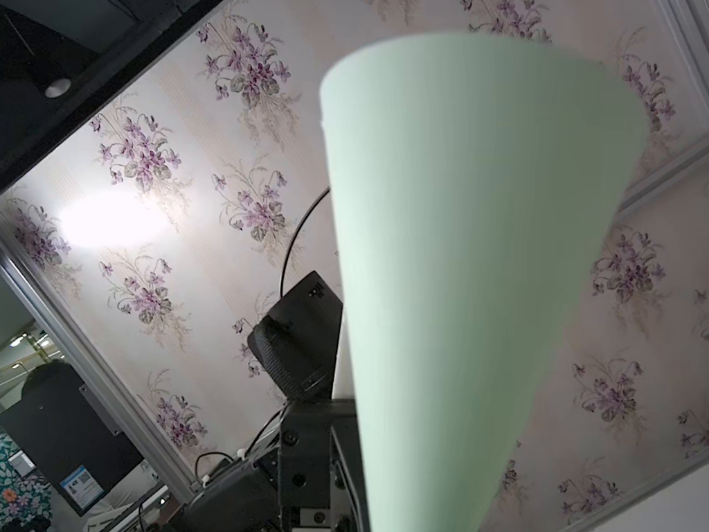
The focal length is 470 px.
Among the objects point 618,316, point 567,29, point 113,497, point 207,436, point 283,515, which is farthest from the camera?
point 113,497

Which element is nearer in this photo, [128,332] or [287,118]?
[287,118]

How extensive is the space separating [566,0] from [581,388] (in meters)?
0.559

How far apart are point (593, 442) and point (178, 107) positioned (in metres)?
0.854

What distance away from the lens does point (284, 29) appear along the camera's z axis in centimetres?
72.4

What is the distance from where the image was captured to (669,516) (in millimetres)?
643

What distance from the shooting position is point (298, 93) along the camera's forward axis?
2.414 ft

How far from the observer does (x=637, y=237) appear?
741mm

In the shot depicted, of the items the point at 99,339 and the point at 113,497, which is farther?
the point at 113,497

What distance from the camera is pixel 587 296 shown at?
75.6 cm

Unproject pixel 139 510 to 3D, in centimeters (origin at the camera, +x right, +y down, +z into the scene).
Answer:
(-42.1, 44.9, 88.2)

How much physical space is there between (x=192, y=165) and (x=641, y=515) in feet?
2.806

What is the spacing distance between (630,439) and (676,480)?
8.8 centimetres

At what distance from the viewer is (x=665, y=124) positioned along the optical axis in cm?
71.7

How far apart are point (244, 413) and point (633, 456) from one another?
2.250 ft

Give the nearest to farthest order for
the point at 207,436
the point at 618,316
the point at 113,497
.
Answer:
the point at 618,316 < the point at 207,436 < the point at 113,497

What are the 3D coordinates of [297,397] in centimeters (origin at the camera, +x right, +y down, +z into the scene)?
(-3.7, 8.2, 30.3)

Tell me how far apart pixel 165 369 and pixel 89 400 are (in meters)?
0.223

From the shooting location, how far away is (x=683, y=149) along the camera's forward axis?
2.358 feet

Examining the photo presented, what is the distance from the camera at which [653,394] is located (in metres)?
0.767

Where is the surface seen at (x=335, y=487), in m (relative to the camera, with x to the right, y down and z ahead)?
(-0.009, 0.098, 0.212)

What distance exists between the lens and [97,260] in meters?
0.776

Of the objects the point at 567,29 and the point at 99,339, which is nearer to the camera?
the point at 567,29
